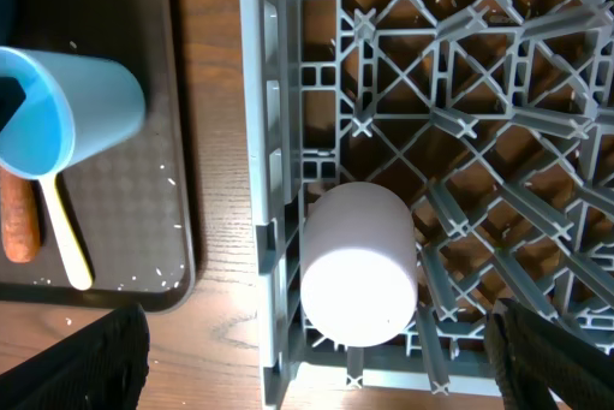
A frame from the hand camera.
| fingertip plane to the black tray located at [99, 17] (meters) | 0.247 |
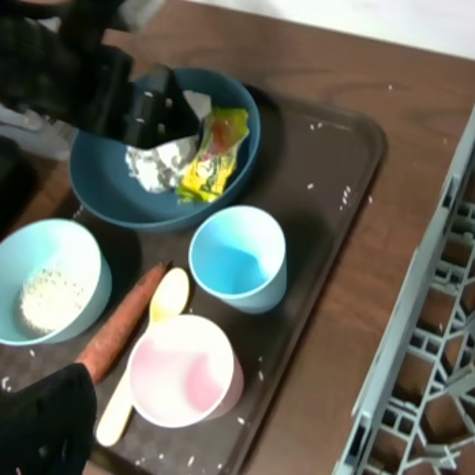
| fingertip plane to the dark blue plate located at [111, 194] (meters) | 0.375 |
